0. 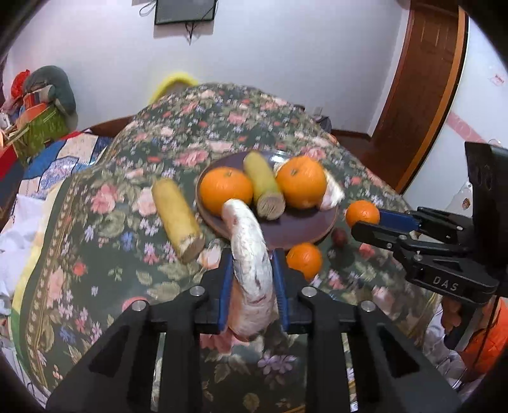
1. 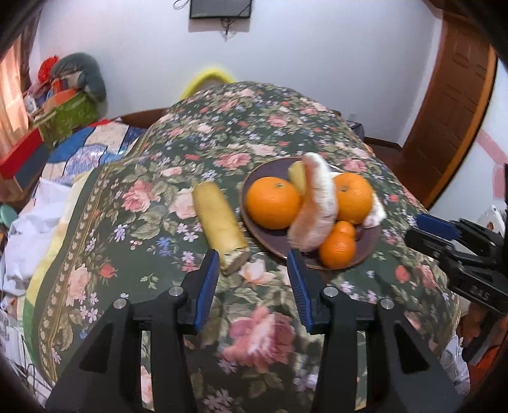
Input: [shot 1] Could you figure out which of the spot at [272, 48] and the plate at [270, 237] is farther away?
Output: The spot at [272, 48] is further.
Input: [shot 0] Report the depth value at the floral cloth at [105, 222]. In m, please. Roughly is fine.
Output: 0.19m from the camera.
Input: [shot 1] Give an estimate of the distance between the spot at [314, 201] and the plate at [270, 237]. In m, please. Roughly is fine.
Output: Looks like 0.07m.
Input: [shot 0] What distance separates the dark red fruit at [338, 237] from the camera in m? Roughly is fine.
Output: 0.22m, roughly.
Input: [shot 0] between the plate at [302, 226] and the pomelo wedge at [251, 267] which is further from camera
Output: The plate.
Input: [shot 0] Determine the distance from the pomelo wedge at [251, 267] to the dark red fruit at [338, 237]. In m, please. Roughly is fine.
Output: Roughly 0.16m in a straight line.
